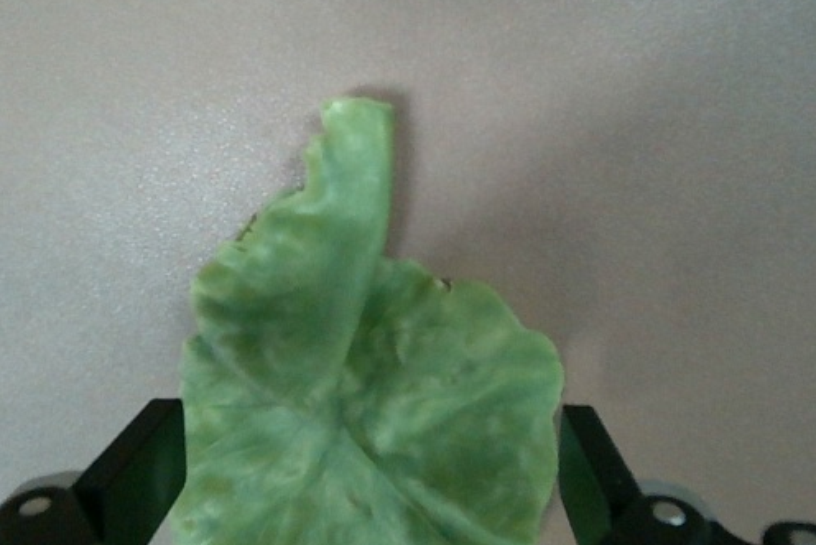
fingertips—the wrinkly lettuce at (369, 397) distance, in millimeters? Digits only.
10

